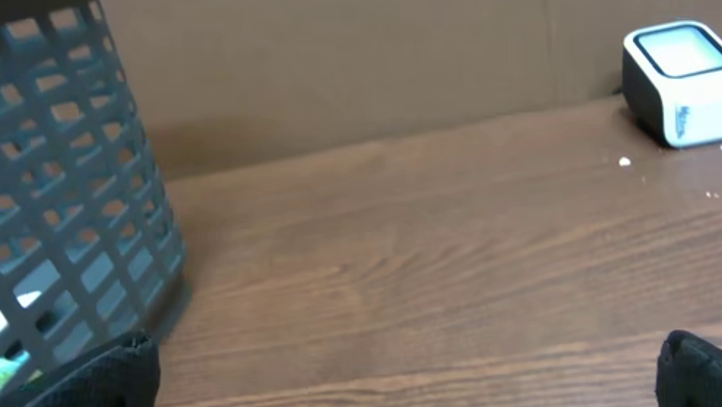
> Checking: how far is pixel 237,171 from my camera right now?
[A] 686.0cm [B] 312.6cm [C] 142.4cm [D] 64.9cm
[D]
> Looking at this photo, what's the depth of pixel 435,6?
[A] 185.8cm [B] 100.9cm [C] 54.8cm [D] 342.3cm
[C]
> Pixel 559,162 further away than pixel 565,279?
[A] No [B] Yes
[B]
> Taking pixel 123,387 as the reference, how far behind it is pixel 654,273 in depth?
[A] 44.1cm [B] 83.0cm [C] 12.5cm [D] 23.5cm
[D]
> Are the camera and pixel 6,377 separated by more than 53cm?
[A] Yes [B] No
[B]
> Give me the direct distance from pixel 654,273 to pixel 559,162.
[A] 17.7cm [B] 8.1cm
[A]
